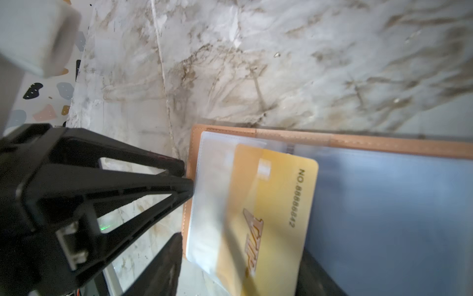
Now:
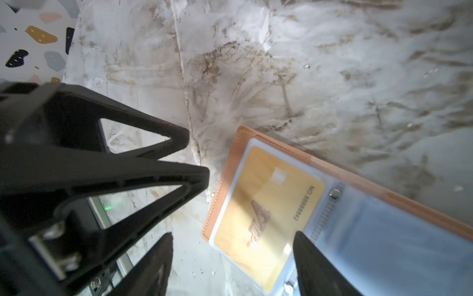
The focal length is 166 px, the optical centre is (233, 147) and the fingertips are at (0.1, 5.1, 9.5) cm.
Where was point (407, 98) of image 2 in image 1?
[390, 70]
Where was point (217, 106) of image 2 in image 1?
[195, 110]
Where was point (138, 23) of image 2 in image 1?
[128, 44]
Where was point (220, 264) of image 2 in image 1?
[203, 286]
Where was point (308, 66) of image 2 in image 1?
[279, 54]
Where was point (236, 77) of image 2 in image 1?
[211, 78]
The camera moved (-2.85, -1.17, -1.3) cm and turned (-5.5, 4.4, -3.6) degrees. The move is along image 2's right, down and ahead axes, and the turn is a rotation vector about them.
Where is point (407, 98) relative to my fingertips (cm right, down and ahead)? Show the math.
Match in image 1: (390, 70)
Lens distortion: small
Without the rotation = (390, 70) rotated by (5.5, -4.4, 3.6) degrees = (379, 65)
Shift in y = 65 - 98 = -33 px
Pixels from centre = 65 - 147 = -82 px
Depth = (focal length * move down - pixels from centre * move ahead) / shift = (166 * (-1.17) - (-82) * (-1.3)) / (-33) = (-194.22 - 106.6) / (-33) = -300.82 / (-33) = 9.1 cm
Right of the camera: about 9.6 cm
Down from the camera: about -2.5 cm
From the fingertips = (right, down, depth) - fingertips = (9.6, -2.5, 9.1) - (0.1, 5.1, 9.5) = (9.5, -7.6, -0.4) cm
Between the fingers? no
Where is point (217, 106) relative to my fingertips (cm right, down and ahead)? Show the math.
Match in image 1: (195, 110)
Lens distortion: small
Without the rotation = (195, 110) rotated by (5.5, -4.4, 3.6) degrees = (183, 89)
Shift in x = 183 - 217 = -34 px
Pixels from centre = 183 - 233 = -50 px
Depth = (focal length * move right - pixels from centre * move ahead) / shift = (166 * (-2.85) - (-50) * (-1.3)) / (-34) = (-473.1 - 65) / (-34) = -538.1 / (-34) = 15.8 cm
Right of the camera: about -1.5 cm
Down from the camera: about -3.6 cm
From the fingertips = (right, down, depth) - fingertips = (-1.5, -3.6, 15.8) - (0.1, 5.1, 9.5) = (-1.6, -8.7, 6.3) cm
Between the fingers? no
